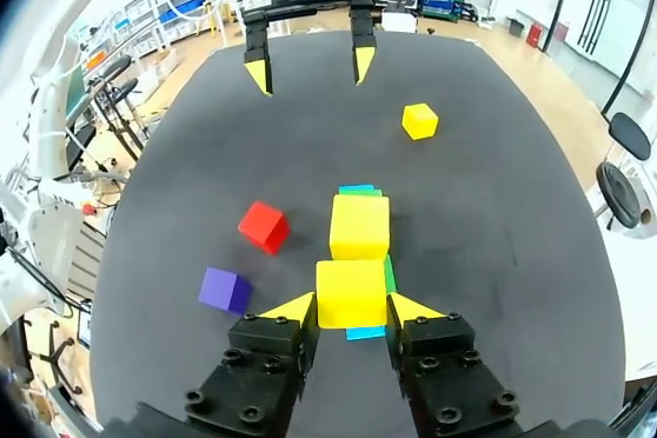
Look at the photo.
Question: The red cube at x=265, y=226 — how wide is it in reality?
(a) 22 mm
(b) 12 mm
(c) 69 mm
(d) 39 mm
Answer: d

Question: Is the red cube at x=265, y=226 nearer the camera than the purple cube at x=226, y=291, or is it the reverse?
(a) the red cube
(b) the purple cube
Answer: b

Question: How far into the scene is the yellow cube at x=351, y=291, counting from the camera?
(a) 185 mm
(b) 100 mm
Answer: b

